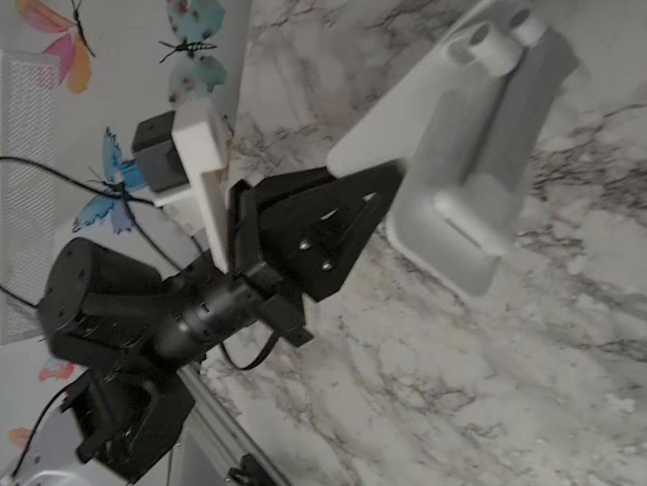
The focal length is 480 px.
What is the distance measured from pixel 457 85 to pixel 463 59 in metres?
0.010

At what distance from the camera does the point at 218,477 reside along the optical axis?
2.302 feet

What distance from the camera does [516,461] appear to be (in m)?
0.409

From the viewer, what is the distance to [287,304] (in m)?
0.272

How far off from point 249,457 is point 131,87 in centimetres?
49.0

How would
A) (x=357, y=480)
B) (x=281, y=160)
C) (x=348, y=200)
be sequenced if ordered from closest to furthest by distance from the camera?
1. (x=348, y=200)
2. (x=357, y=480)
3. (x=281, y=160)

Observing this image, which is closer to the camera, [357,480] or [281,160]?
[357,480]

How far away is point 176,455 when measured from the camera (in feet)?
2.613

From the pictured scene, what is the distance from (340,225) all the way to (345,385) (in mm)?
293

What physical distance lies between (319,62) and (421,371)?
1.018 ft

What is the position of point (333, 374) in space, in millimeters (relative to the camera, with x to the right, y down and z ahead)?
(6, 132, 538)

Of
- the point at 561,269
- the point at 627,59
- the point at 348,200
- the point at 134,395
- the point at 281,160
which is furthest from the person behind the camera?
the point at 281,160

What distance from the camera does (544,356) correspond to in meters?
0.394

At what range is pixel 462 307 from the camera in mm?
435

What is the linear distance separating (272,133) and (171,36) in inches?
7.74

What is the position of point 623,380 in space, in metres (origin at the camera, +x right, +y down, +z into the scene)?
(0.180, 0.081, 0.363)

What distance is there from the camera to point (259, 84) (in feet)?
2.008

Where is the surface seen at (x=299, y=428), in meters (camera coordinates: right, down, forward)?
(-0.032, 0.205, 0.580)

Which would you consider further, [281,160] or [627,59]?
[281,160]

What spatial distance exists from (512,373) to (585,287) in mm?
78

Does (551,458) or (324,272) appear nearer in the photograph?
(324,272)

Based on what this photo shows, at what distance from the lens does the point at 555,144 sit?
0.386 meters

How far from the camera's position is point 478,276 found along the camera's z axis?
22.3 centimetres
